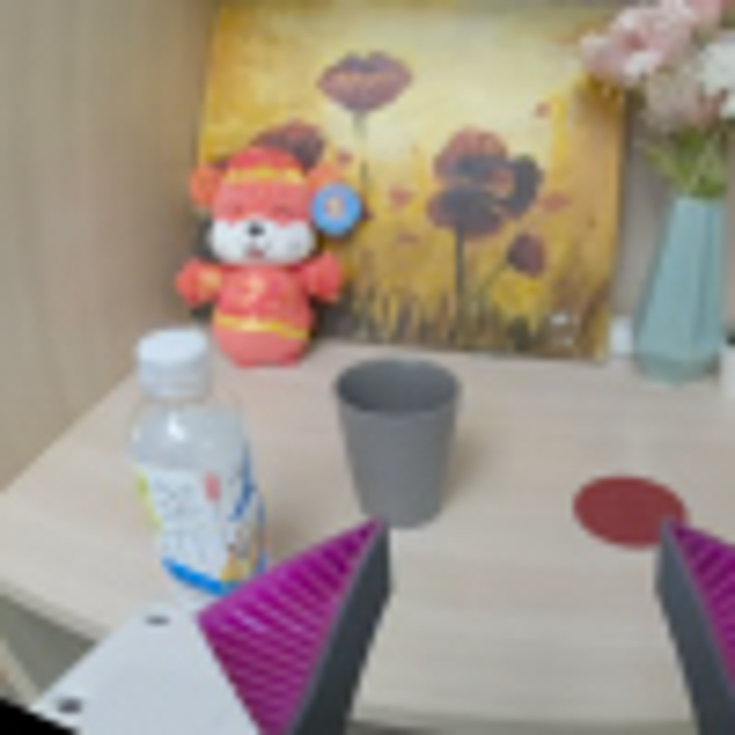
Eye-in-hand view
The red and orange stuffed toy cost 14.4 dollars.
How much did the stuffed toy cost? 14.4 dollars
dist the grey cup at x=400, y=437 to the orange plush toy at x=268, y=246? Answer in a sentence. A string stretched from the grey cup at x=400, y=437 to the orange plush toy at x=268, y=246 would measure 30.3 cm.
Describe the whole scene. A light wooden table holds a bottle, a cup, a flat red disc, a plush toy and a vase of flowers. A yellow picture of flowers stands at the back. Gripper fingers with purple ridged inner surfaces reach in from the bottom of the view.
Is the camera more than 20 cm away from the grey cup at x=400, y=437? yes
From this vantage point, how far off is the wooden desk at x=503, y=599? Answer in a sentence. Along the camera's viewing axis, the wooden desk at x=503, y=599 is 39.3 cm out.
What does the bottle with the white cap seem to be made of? It seems to be made of clear plastic.
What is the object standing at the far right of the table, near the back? It is a pale blue-green vase holding pink and white flowers.
